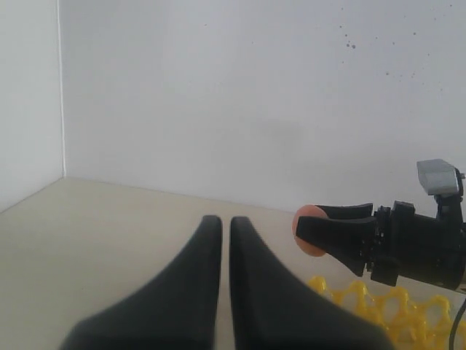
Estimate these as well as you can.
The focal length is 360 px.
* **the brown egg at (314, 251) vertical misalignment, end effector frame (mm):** down 143
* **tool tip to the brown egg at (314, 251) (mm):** 265
